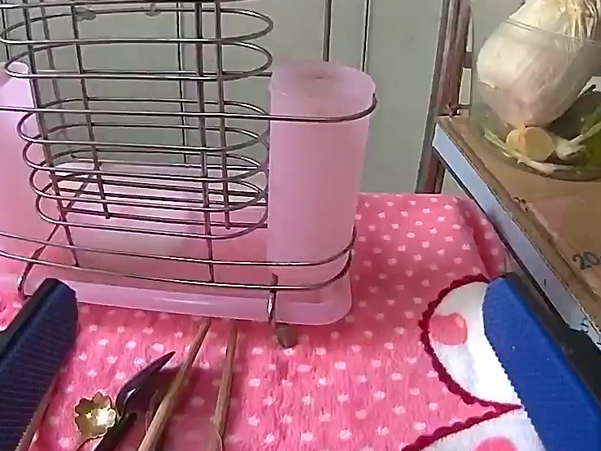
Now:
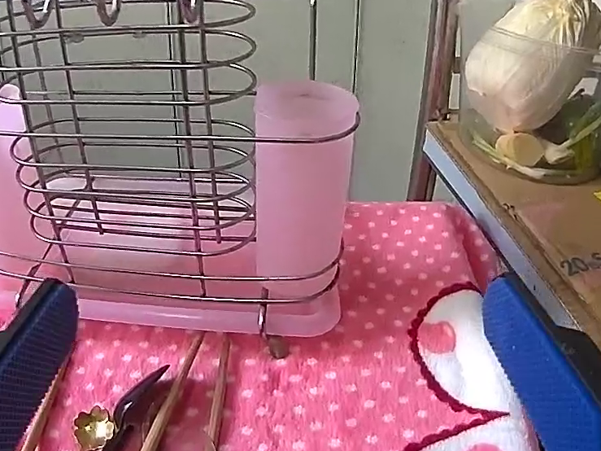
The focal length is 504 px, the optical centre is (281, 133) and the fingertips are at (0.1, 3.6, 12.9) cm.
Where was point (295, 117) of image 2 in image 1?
[310, 97]
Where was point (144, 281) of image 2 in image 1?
[150, 264]
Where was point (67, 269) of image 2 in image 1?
[71, 252]
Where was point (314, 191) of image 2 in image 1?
[328, 174]
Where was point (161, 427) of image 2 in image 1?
[165, 416]
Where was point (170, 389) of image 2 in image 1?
[175, 377]
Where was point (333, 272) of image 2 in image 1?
[345, 260]
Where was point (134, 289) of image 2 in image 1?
[140, 273]
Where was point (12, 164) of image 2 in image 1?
[19, 141]
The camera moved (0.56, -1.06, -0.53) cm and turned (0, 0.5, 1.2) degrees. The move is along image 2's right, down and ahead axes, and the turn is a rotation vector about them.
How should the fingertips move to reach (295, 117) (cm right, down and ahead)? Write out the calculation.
Match in image 1: (310, 97)
Lens distortion: small
With the camera's turn undone = (310, 97) rotated by (0, -0.5, -1.2) degrees = (305, 96)
Shift in y = 96 − 117 = -21 px
Pixels from centre = 96 − 133 = -37 px
Depth = (focal length × move down − pixels from centre × move ahead) / shift = (504 × (-1.06) − (-37) × (-0.53)) / (-21) = (-534.24 − 19.61) / (-21) = -553.85 / (-21) = 26.4 cm
Right of the camera = (x − centre x) × depth / focal length = (295 − 281) × 26.4 / 504 = 0.7 cm
Down from the camera = (y − centre y) × depth / focal length = (117 − 133) × 26.4 / 504 = -0.8 cm
From the fingertips = (right, down, depth) − fingertips = (0.7, -0.8, 26.4) − (0.1, 3.6, 12.9) = (0.6, -4.4, 13.5) cm
Between the fingers? no
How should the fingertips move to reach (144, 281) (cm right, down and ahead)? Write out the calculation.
Match in image 1: (150, 264)
Lens distortion: too large to triangulate
Depth by eye ≈ 32.8 cm
Right of the camera ≈ -9.5 cm
Down from the camera ≈ 10.2 cm
From the fingertips = (right, down, depth) − fingertips = (-9.5, 10.2, 32.8) − (0.1, 3.6, 12.9) = (-9.6, 6.6, 19.9) cm
Between the fingers? no
